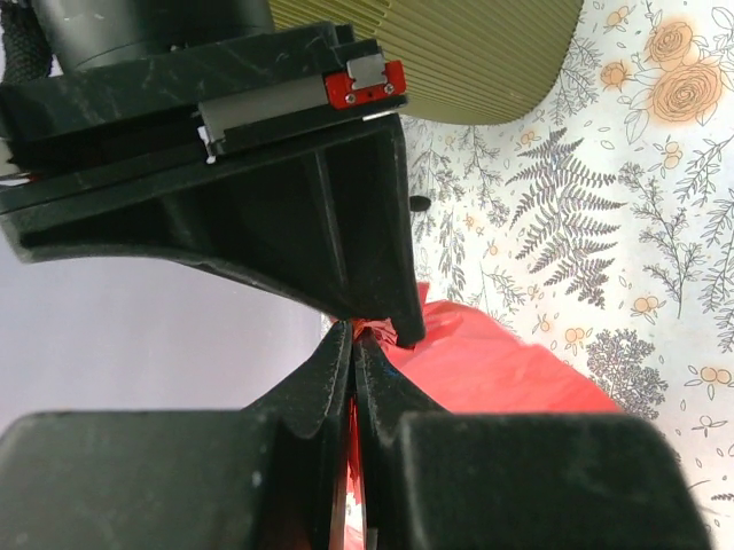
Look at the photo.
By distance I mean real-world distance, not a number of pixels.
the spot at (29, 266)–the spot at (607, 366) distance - 574 mm
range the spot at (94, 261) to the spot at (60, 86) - 501 mm
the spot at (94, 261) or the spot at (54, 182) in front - the spot at (54, 182)
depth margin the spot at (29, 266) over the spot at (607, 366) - 132 mm
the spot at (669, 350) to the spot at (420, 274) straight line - 254 mm
